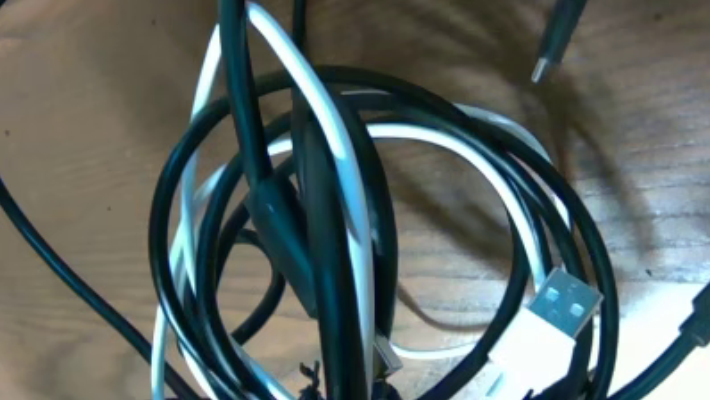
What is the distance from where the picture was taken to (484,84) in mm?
193

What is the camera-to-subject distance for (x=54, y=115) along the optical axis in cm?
32.6

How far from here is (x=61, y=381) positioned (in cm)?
38.1

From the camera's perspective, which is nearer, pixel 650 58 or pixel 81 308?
pixel 650 58

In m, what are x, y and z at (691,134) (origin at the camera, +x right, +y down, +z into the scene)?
(0.093, -0.018, 0.165)

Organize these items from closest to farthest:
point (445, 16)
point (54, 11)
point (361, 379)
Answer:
point (361, 379) < point (445, 16) < point (54, 11)

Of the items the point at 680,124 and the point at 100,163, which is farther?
the point at 100,163

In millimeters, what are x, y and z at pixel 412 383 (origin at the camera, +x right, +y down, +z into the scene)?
(23, 73, 228)

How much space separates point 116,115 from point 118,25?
0.145 ft

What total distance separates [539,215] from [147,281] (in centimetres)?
22.6

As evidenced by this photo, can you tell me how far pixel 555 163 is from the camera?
18.5 centimetres

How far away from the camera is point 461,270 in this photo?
0.684 ft

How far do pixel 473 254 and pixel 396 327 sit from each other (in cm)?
4.6

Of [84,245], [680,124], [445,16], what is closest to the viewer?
[680,124]

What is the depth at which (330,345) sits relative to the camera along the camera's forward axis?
0.08 meters

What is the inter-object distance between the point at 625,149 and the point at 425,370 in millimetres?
109

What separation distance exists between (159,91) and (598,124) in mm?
196

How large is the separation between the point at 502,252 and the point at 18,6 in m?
0.30

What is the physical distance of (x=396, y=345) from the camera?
22.7 cm

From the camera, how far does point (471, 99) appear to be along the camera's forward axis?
0.20 m

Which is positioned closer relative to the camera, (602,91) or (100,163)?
(602,91)

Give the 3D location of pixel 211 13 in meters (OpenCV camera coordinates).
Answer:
(-0.062, -0.080, 0.250)

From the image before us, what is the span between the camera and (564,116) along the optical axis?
181mm
